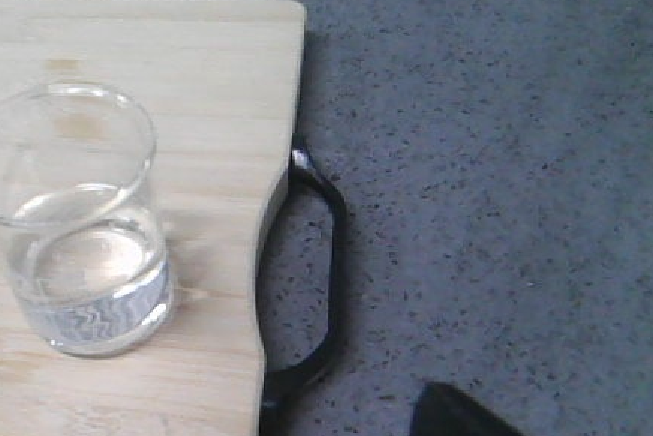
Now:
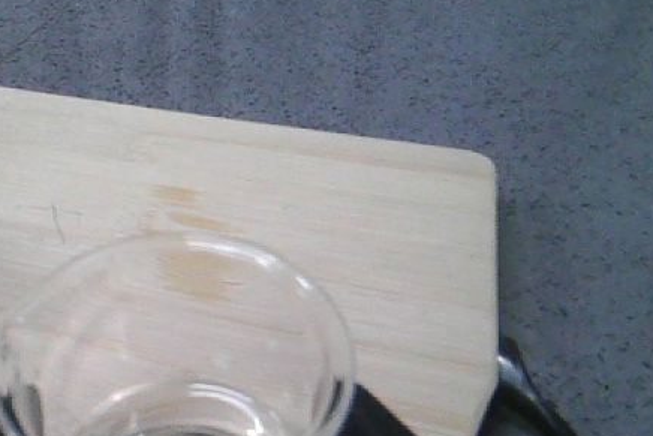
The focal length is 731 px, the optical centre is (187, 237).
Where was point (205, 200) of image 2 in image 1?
[85, 66]
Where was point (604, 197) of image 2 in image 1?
[397, 22]
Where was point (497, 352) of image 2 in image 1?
[291, 146]
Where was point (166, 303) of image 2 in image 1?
[35, 132]
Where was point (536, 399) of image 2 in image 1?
[315, 172]
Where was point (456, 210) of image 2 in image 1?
[272, 49]
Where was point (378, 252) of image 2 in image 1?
[213, 88]
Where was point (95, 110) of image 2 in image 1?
out of view
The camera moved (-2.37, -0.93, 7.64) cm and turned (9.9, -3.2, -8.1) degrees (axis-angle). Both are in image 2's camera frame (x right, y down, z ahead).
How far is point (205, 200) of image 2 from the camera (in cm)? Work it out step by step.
Same point in image 1: (85, 66)
Lens distortion: small
Without the rotation = (85, 66) rotated by (-9.9, 3.2, 8.1) degrees = (144, 186)
Disparity in x = 144 - 205 = -61 px
Pixels from centre = 144 - 187 = -43 px
Depth = (focal length * move right - pixels from centre * move ahead) / disparity = (731 * (-2.37) - (-43) * 7.64) / (-61) = (-1732.47 - (-328.52)) / (-61) = -1403.95 / (-61) = 23.0 cm
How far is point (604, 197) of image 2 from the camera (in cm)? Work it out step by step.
Same point in image 1: (397, 22)
Lens distortion: small
Without the rotation = (397, 22) rotated by (-9.9, 3.2, 8.1) degrees = (454, 185)
Disparity in x = 454 - 604 = -150 px
Pixels from centre = 454 - 187 = 267 px
Depth = (focal length * move right - pixels from centre * move ahead) / disparity = (731 * (-2.37) - 267 * 7.64) / (-150) = (-1732.47 - 2039.88) / (-150) = -3772.35 / (-150) = 25.1 cm
